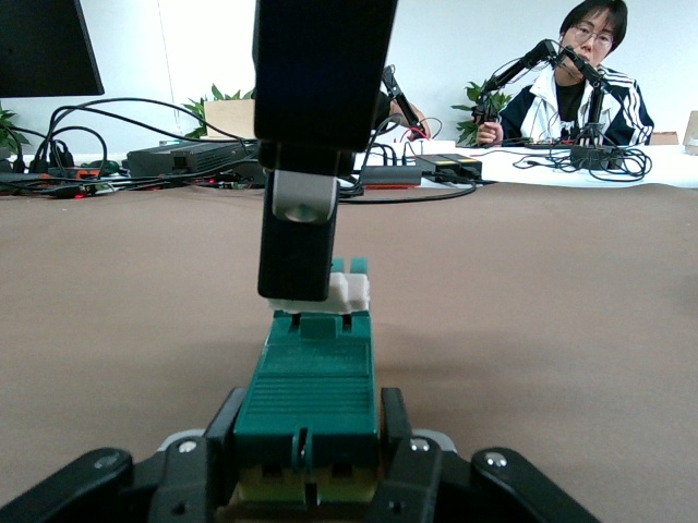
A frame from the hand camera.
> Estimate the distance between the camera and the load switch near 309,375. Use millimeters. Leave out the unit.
149
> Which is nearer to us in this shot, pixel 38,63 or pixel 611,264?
pixel 611,264
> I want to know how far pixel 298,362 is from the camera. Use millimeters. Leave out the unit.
157
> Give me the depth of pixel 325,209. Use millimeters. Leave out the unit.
145
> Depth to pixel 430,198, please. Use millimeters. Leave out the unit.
547
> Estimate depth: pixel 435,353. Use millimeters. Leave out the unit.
217
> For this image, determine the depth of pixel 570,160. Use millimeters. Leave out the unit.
872
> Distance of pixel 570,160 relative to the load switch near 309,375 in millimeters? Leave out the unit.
900
